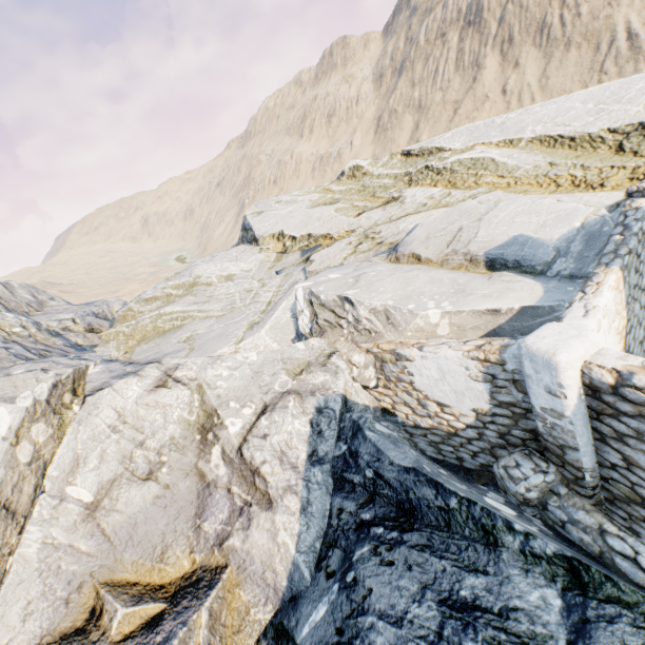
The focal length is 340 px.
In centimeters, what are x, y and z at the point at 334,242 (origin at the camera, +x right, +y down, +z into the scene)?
(45, -296, 1250)

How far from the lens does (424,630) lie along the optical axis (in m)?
3.51

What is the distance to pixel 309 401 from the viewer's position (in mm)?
6168

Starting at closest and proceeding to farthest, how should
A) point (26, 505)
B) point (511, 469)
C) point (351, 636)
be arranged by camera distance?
point (351, 636) < point (511, 469) < point (26, 505)

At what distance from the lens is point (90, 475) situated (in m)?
5.69

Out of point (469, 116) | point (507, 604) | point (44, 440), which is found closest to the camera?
point (507, 604)

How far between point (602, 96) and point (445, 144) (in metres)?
5.40

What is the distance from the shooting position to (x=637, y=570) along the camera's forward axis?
12.9 ft

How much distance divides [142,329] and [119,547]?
10.4 m

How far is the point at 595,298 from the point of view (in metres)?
5.06

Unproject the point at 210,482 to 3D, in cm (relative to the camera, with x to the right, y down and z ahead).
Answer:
(-191, 271, 574)

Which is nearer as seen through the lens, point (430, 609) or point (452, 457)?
point (430, 609)

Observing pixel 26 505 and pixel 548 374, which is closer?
pixel 548 374

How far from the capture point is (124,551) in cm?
538

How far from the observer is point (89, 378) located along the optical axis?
679 centimetres

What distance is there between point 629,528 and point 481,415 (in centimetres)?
232

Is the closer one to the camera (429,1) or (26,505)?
(26,505)

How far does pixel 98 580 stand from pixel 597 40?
2023 inches

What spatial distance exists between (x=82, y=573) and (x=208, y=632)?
234cm

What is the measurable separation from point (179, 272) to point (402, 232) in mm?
11003

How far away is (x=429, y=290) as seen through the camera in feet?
23.2

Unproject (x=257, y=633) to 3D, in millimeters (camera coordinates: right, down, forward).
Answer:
(-893, 4293, 4664)

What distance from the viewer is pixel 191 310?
1281 cm
